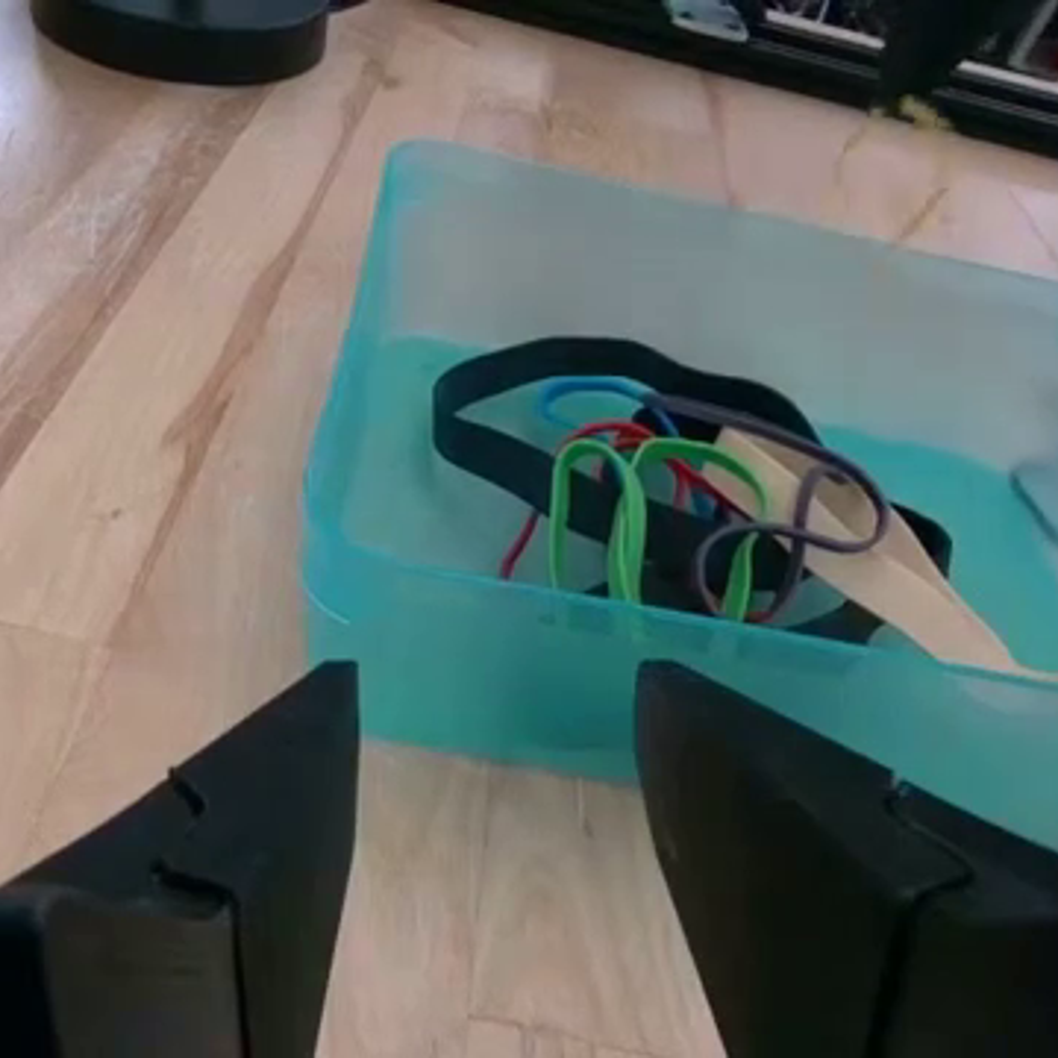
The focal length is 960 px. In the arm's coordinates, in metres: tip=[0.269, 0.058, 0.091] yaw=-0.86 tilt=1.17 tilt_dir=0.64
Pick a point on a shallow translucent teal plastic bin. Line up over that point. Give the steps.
Shallow translucent teal plastic bin: pixel (968, 371)
Where the gripper would land: (374, 1024)
Offset right in the image ≈ 0.200 m
Offset up in the image ≈ 0.214 m
Image right, in the arm's axes = (cos(yaw), sin(yaw)) = (cos(-0.86), sin(-0.86)) = (0.652, -0.758)
Image up, in the arm's axes = (-sin(yaw), cos(yaw)) = (0.758, 0.652)
Move = offset right × image right + offset up × image up = 0.200 × (0.652, -0.758) + 0.214 × (0.758, 0.652) = (0.293, -0.012) m
New position = tip + move = (0.269, 0.058) + (0.293, -0.012) = (0.562, 0.046) m
Length of the move = √(0.293² + (-0.012)²) = 0.293 m
Lined up before the move (within 0.02 m)? 0.293 ≥ 0.02, so no
